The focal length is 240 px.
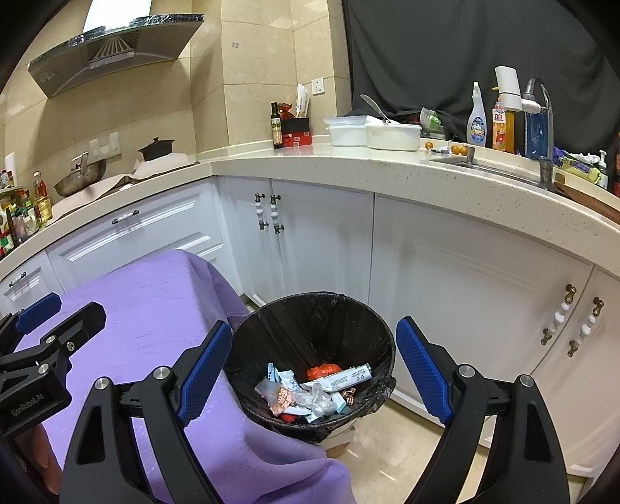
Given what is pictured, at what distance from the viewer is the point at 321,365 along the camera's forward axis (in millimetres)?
464

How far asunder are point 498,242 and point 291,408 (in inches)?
17.25

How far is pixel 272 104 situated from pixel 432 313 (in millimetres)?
1074

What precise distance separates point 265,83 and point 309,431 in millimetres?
1329

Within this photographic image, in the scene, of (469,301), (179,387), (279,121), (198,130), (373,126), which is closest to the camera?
(179,387)

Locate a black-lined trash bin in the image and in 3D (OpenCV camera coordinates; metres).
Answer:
[364, 321], at (0.093, 0.110, 0.416)

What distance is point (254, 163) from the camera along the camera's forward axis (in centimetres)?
62.8

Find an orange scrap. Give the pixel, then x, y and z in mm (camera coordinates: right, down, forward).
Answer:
[324, 370], at (21, 218, 441)

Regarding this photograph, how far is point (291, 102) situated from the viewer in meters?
1.077

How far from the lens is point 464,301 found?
0.369 meters

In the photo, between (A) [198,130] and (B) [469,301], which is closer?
(B) [469,301]

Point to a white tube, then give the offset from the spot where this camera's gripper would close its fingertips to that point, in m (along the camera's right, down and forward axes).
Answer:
(349, 378), offset (0.060, 0.162, 0.238)

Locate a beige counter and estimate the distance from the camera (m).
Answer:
[349,163], 0.407 m

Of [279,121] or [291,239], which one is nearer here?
[291,239]

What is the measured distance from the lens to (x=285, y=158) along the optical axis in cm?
52.6

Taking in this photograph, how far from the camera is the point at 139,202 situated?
70.1 centimetres

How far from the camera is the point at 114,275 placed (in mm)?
438

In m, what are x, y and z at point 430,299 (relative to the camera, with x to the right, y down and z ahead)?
(0.231, 0.076, 0.427)

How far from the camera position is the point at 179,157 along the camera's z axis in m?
0.889

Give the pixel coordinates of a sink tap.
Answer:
(550, 123)

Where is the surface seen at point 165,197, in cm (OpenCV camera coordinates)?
(-57.8, -24.8, 77.6)

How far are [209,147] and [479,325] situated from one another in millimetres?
1381
